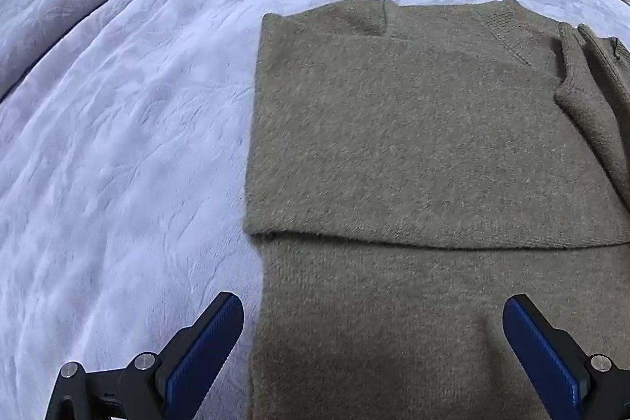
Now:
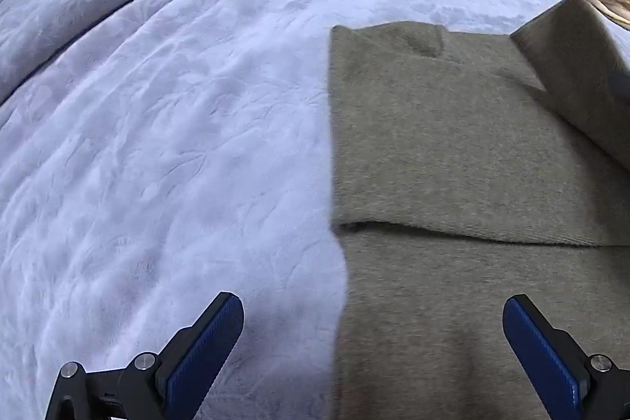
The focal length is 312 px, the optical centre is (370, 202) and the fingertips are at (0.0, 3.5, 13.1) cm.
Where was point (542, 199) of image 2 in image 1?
[503, 193]
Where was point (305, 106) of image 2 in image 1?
[231, 104]
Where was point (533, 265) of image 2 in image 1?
[488, 275]
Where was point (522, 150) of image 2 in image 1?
[479, 135]
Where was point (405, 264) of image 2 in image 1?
[323, 277]
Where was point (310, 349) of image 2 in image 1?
[229, 367]
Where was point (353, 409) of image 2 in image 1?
out of view
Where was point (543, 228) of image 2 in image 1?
[500, 230]
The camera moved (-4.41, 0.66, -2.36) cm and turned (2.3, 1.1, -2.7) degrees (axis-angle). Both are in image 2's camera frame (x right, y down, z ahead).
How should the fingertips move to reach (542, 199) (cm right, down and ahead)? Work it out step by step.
Same point in image 1: (503, 193)
Lens distortion: too large to triangulate
Estimated depth ~ 17.9 cm
Right of the camera ~ 11.1 cm
Down from the camera ~ -0.2 cm
From the fingertips = (right, down, depth) - fingertips = (11.1, -0.2, 17.9) - (0.0, 3.5, 13.1) = (11.1, -3.7, 4.8) cm
Between the fingers? no
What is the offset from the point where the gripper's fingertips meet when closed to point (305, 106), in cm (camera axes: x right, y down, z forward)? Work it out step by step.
Same point in image 1: (231, 104)
Lens distortion: too large to triangulate
Estimated depth ~ 19.9 cm
Right of the camera ~ -4.4 cm
Down from the camera ~ -6.4 cm
From the fingertips = (right, down, depth) - fingertips = (-4.4, -6.4, 19.9) - (0.0, 3.5, 13.1) = (-4.4, -9.9, 6.8) cm
Between the fingers? no
